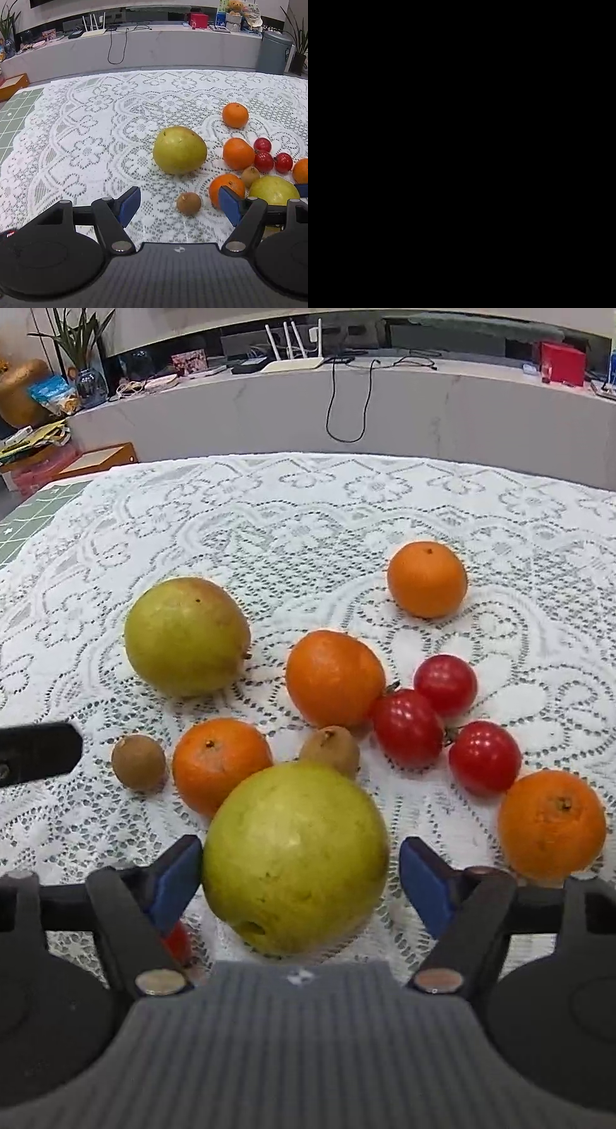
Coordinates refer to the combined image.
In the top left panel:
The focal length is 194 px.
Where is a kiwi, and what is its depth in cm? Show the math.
Location: (189, 203)
Edges: (175, 204), (201, 204)
Apparent size = 201 - 175 = 26 px
Actual size ≈ 2.9 cm
Depth = focal length * actual size / apparent size = 194 * 2.9 / 26 = 21.6 cm
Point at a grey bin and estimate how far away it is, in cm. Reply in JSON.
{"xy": [274, 51], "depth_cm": 124.3}
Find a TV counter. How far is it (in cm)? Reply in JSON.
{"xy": [139, 40], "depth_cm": 129.3}
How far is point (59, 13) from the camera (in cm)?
116.2
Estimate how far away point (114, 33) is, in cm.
122.0
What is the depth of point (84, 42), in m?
1.21
